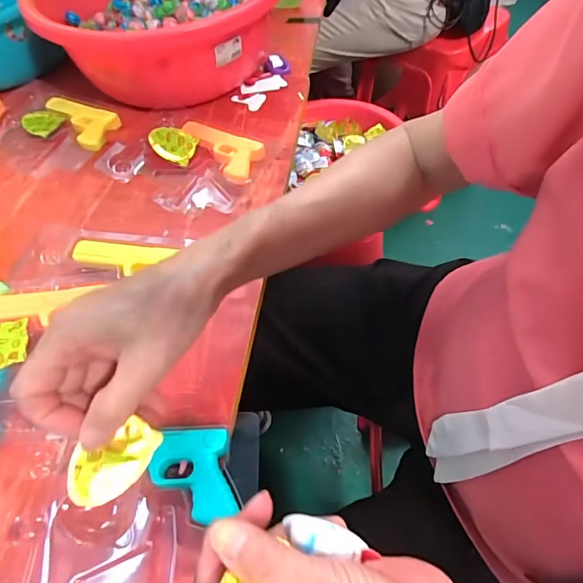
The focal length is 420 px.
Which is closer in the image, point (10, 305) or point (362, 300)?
point (10, 305)

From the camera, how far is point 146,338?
0.24 metres

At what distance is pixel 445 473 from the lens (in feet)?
1.15

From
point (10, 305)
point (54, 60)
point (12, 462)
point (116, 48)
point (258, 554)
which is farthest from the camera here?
point (54, 60)

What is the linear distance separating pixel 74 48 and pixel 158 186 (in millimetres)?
176

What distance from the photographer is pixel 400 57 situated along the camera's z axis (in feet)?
3.45

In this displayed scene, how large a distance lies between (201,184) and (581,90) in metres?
0.35

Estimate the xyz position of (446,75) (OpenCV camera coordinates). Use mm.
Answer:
(373, -521, 1003)

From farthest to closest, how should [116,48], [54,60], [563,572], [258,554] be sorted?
1. [54,60]
2. [116,48]
3. [563,572]
4. [258,554]

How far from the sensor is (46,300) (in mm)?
355

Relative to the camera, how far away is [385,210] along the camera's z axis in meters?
0.35

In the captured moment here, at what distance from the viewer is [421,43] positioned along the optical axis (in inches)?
38.74

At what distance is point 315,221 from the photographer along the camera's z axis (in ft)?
1.02

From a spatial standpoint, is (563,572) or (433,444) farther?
(433,444)

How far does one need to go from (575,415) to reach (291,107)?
1.535 feet

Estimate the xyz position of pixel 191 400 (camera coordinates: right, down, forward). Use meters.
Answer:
(-0.079, 0.086, 0.340)

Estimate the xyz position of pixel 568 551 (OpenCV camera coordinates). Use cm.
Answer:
(17.3, 16.3, 26.6)

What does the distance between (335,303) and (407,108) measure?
1280mm

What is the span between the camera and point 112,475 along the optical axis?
25.2cm

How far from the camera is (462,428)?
1.054 feet

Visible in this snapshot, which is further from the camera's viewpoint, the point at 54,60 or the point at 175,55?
the point at 54,60

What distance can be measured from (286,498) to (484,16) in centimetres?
115.1

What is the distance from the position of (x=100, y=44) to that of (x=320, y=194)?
12.39 inches
